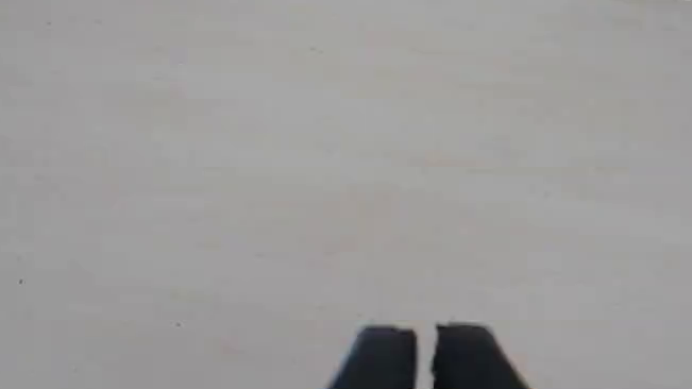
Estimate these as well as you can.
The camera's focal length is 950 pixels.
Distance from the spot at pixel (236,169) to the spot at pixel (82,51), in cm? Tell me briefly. 12.3 centimetres or so.
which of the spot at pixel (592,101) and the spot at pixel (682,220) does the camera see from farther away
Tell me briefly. the spot at pixel (592,101)
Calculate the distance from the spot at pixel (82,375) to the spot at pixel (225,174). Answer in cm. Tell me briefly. I get 12.9 centimetres.
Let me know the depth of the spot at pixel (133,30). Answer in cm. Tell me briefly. I'd say 52.8 centimetres.
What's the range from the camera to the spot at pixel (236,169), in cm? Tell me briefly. About 43.8 centimetres.
